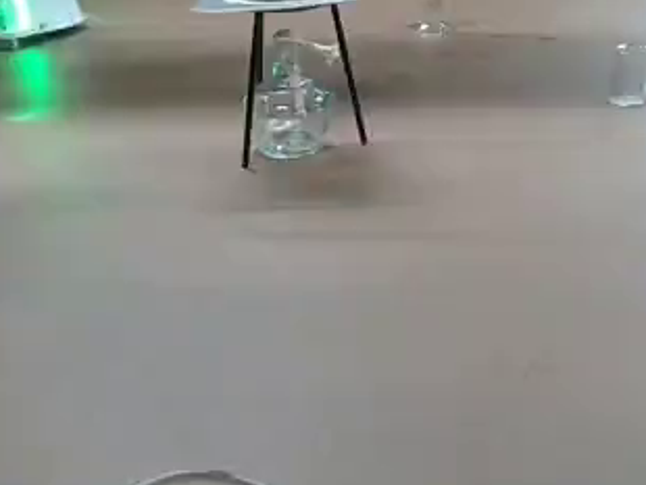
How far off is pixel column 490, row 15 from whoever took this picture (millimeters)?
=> About 1164mm.
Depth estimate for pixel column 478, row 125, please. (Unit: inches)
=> About 29.7in.
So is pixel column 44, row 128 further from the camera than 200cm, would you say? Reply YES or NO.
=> NO.
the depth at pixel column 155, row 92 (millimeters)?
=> About 896mm.
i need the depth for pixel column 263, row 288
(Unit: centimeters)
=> About 49.9cm.
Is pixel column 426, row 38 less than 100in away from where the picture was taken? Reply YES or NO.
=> YES.
